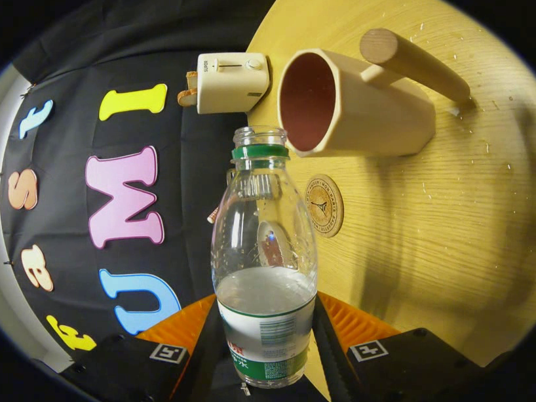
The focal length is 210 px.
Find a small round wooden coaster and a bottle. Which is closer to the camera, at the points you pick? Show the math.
Small round wooden coaster: at (324, 201), depth ≈ 34.3 cm
Bottle: at (263, 233), depth ≈ 10.2 cm
Comparison: 10.2 < 34.3
Closer: bottle
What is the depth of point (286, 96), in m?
0.196
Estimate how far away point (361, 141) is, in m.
0.164
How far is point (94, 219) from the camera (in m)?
0.544
